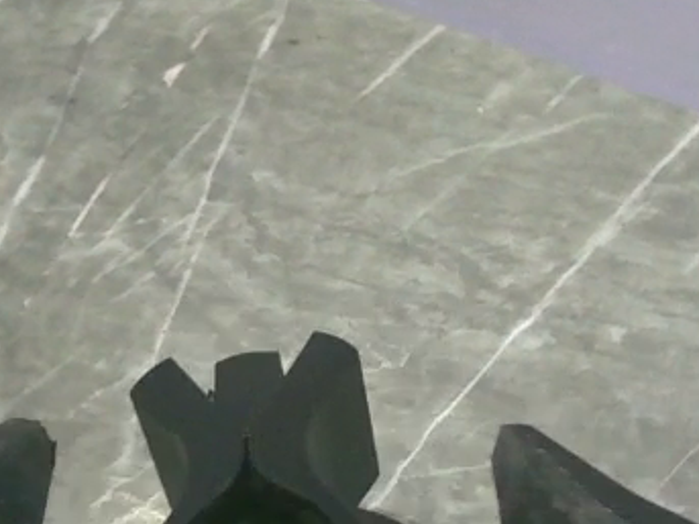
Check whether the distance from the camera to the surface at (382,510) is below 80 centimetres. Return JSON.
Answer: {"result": true}
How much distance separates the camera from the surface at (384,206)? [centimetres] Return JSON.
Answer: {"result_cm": 46.4}
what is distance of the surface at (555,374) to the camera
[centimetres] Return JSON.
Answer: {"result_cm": 42.0}
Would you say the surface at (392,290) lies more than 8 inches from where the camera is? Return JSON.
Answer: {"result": true}
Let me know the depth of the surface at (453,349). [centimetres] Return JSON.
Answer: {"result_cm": 42.8}
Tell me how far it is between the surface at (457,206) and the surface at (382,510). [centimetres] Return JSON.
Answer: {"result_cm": 16.1}
